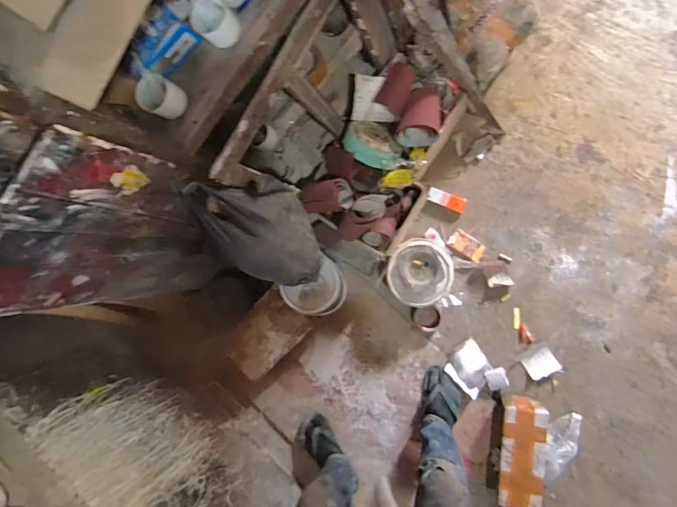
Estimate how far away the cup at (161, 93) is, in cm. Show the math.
Opposite edges: (135, 85), (186, 108)
True size ≈ 9.9 cm
Size in pixels = sqrt((186 - 135)^2 + (108 - 85)^2) = 56 px
Focal length ≈ 410 px
Depth = focal length * true size / size in pixels = 410 * 9.9 / 56 = 72.5 cm
